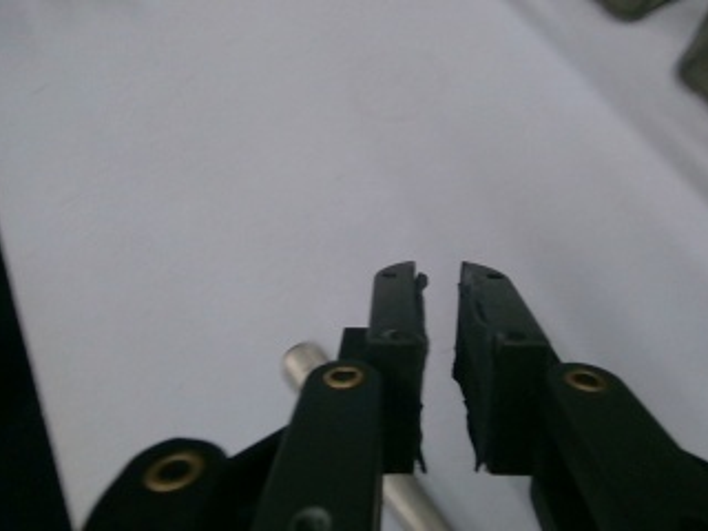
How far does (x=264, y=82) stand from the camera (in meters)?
0.213

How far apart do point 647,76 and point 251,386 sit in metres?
0.193

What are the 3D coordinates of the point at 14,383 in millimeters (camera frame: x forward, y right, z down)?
(202, -135, 47)

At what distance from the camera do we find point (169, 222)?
0.620 ft

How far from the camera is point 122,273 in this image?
0.600 feet

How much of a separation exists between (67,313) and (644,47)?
25.0 cm

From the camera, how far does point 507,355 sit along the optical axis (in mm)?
71

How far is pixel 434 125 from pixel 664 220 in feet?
0.300

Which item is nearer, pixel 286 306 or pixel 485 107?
pixel 286 306

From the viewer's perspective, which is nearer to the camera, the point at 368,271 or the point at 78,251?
the point at 368,271

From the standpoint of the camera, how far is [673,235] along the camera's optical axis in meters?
0.157

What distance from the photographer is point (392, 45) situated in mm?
212

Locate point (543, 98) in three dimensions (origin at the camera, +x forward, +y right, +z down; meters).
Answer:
(0.189, 0.076, -0.068)

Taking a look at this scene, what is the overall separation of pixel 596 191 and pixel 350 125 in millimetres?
98

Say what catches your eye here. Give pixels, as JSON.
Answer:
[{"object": "metal rod", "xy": [308, 366]}]

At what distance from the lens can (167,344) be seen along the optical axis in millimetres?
169

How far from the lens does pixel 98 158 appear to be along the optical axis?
0.208 meters

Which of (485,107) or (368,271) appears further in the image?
(485,107)
